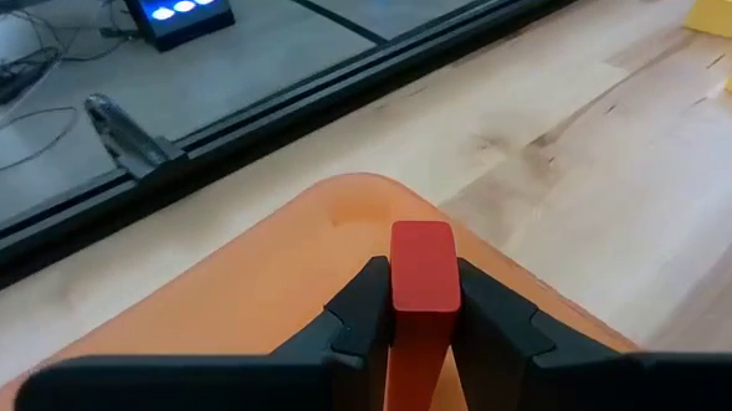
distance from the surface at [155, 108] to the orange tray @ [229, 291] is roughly 2.0 metres
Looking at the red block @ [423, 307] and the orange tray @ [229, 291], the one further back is the orange tray.
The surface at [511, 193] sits 0.2 metres from the camera.
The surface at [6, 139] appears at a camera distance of 1.8 metres.
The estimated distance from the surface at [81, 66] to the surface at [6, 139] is 0.6 metres.
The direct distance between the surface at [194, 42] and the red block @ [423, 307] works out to 2.6 metres.
